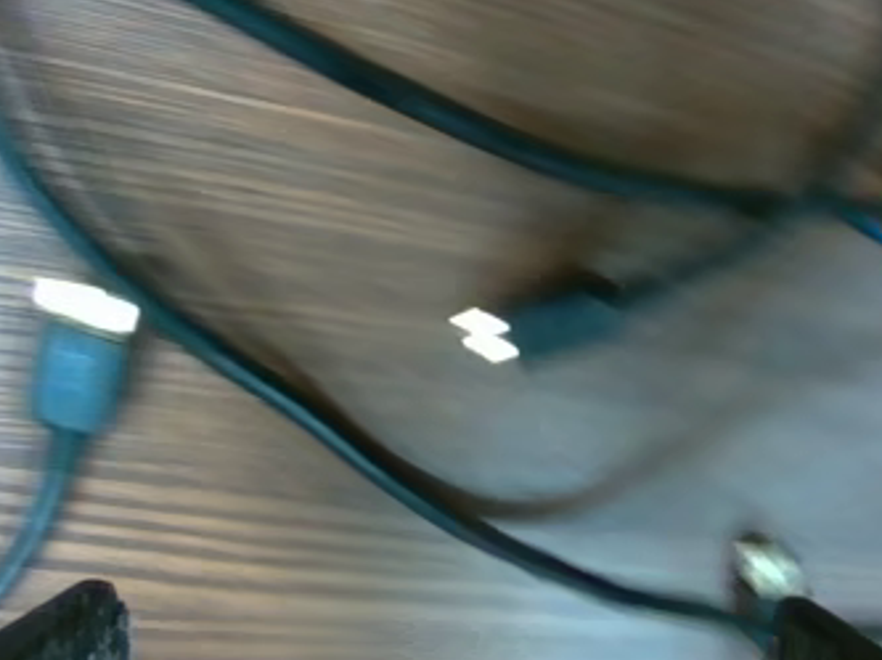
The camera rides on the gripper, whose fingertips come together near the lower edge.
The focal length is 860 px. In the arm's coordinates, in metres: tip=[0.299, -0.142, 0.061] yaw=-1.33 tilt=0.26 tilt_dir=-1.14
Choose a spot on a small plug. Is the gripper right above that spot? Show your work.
Small plug: at (88, 330)
Where the gripper would land: (352, 355)
Gap right in the picture ≈ -0.046 m
Gap up in the picture ≈ 0.010 m
Picture right, in the arm's axes = (cos(yaw), sin(yaw)) = (cos(-1.33), sin(-1.33)) = (0.238, -0.971)
Picture up, in the arm's axes = (-sin(yaw), cos(yaw)) = (0.971, 0.238)
Move = gap right · picture right + gap up · picture up = -0.046 · (0.238, -0.971) + 0.010 · (0.971, 0.238) = (-0.001, 0.047) m
New position = tip + move = (0.299, -0.142) + (-0.001, 0.047) = (0.298, -0.095) m
Distance to move = √((-0.001)² + 0.047²) = 0.047 m
Lined up (within 0.02 m)? 0.047 ≥ 0.02, so no
